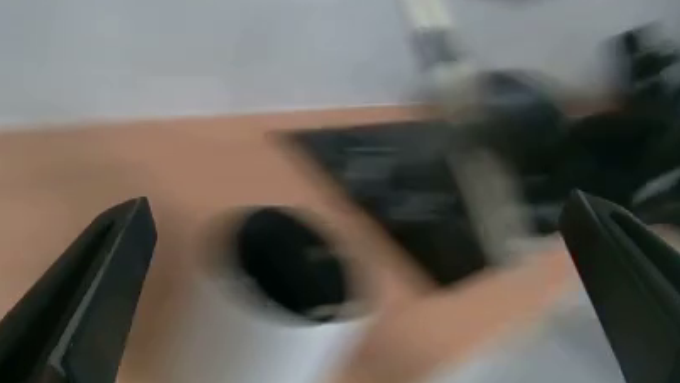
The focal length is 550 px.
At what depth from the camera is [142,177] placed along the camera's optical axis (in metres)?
0.79

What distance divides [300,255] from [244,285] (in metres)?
0.07

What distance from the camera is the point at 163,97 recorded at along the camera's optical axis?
936mm

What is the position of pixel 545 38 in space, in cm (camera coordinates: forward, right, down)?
(153.7, 54.9, -40.7)

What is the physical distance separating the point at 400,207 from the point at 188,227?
447mm

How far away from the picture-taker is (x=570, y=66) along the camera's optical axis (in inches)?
69.49

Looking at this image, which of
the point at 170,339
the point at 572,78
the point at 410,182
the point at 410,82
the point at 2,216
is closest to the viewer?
the point at 170,339

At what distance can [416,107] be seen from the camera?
5.039 ft

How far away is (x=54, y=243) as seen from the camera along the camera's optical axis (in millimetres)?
624

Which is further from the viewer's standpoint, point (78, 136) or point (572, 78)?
point (572, 78)

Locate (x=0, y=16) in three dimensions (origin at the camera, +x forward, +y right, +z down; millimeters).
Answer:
(683, -420, -216)

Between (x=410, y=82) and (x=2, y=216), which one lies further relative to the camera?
(x=410, y=82)

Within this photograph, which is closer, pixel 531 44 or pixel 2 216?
pixel 2 216

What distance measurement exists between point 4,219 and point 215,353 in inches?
13.66

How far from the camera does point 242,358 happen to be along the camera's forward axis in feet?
1.47

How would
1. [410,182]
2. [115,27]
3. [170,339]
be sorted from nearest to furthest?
[170,339], [115,27], [410,182]

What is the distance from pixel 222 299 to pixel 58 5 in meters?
0.52

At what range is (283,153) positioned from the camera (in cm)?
102.7

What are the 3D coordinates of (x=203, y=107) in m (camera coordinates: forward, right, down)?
(1.016, -0.249, -0.151)

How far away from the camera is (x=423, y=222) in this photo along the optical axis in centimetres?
105.6

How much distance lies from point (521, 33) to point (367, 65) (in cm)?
44.7

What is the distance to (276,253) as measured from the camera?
0.48 m

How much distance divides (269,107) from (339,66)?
0.18 meters
